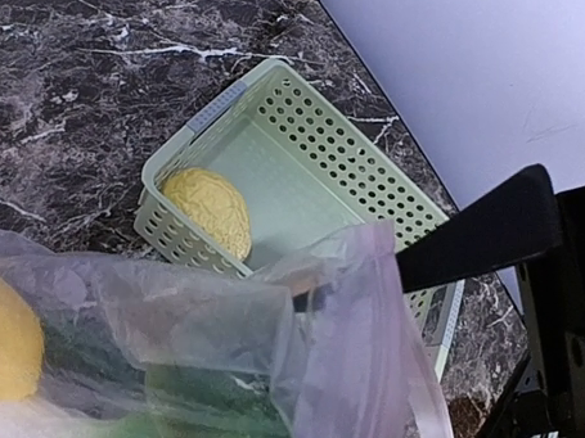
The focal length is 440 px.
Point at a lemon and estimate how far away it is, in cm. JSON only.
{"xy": [207, 198], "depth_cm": 31.5}
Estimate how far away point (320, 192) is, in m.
0.49
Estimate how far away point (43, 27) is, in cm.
34.8
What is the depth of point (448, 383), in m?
0.48
